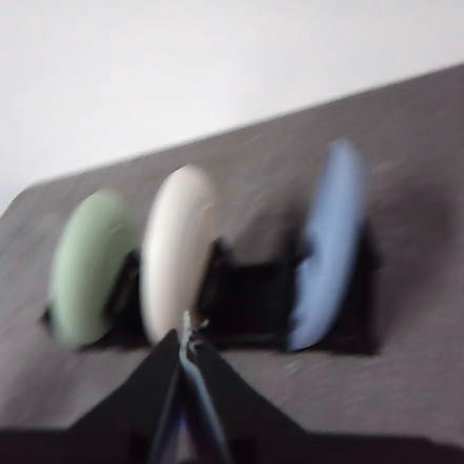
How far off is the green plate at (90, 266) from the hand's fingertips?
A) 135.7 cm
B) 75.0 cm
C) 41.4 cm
C) 41.4 cm
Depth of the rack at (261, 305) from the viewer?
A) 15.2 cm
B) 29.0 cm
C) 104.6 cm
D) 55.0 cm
D) 55.0 cm
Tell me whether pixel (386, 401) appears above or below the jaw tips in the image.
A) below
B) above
A) below
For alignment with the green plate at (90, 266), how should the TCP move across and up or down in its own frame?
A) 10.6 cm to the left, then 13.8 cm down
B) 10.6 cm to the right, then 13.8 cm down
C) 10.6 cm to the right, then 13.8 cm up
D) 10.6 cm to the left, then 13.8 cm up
A) 10.6 cm to the left, then 13.8 cm down
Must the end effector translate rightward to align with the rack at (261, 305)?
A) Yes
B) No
A) Yes
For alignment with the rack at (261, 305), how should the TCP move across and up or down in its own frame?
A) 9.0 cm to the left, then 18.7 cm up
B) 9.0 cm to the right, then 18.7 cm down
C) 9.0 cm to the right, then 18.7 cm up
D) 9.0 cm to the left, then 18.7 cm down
B) 9.0 cm to the right, then 18.7 cm down
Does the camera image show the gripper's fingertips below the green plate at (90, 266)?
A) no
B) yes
B) yes
